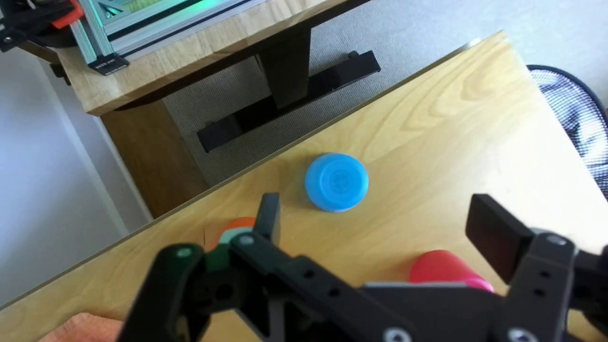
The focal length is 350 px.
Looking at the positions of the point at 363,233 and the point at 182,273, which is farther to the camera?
the point at 363,233

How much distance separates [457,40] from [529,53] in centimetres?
25.8

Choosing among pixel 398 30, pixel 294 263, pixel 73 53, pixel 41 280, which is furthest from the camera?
pixel 398 30

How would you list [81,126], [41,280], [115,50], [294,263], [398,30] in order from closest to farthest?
[294,263] < [115,50] < [41,280] < [81,126] < [398,30]

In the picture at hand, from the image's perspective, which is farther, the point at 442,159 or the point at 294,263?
the point at 442,159

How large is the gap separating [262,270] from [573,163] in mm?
491

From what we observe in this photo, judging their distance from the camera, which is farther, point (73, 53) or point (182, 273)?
point (73, 53)

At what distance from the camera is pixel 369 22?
1.238m

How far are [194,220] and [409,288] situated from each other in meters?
0.385

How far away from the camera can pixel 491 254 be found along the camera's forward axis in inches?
5.51

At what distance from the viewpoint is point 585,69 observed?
123.8cm

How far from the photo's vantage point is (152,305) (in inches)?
3.40

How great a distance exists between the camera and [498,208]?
14.1 centimetres

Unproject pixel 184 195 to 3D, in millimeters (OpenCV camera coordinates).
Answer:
(-433, 84, 1237)

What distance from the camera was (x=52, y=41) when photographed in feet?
1.473

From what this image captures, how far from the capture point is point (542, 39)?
122.9 cm

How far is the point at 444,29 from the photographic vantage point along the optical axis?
1.228m

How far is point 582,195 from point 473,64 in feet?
0.703

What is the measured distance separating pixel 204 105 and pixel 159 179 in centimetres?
30.7

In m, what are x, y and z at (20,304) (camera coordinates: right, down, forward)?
(-0.358, 0.166, 0.437)

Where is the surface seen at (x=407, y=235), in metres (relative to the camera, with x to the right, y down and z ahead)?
(0.127, 0.079, 0.438)

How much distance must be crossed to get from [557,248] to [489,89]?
388mm

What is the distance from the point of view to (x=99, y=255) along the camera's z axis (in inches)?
17.26
